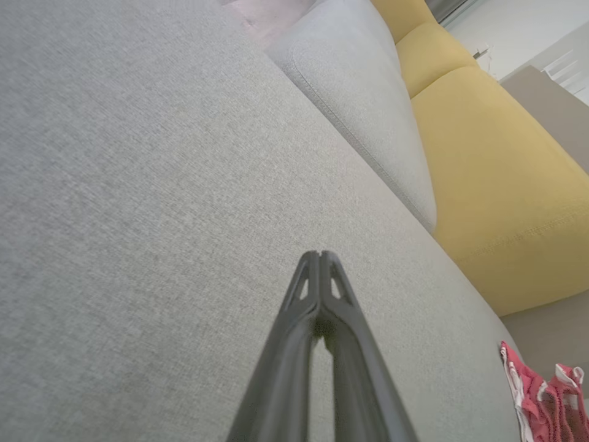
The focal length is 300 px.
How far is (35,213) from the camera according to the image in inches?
5.19

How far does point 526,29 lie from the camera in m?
1.71

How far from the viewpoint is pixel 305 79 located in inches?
21.98

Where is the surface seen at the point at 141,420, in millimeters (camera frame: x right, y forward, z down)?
(-65, 126, 85)

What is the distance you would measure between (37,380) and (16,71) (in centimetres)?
14.6

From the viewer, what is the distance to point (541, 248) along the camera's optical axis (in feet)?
2.03

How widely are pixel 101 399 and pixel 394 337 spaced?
22.0 cm

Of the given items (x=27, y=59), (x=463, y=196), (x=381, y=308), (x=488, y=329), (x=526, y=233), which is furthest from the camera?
(x=463, y=196)

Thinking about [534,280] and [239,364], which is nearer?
[239,364]

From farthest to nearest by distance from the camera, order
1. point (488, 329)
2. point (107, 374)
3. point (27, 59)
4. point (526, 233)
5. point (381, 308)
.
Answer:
point (526, 233) → point (488, 329) → point (381, 308) → point (27, 59) → point (107, 374)

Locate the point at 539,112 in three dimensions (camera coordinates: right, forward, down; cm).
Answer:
(106.4, 121.2, -47.5)

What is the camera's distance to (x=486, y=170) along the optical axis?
2.653 feet

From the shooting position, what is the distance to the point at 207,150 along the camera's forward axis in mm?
213

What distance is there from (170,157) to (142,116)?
1.18 inches

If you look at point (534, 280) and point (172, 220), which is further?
point (534, 280)

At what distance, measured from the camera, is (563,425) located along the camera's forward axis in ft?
1.18

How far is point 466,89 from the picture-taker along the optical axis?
118.4 cm

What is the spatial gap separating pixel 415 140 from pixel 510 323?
59.5 centimetres

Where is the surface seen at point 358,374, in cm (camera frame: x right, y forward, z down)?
(1.3, 6.0, 3.2)

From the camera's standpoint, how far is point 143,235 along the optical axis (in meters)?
0.16

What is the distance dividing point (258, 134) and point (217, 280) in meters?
0.14

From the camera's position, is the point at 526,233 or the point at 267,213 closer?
the point at 267,213

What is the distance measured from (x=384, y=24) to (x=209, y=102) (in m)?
2.53
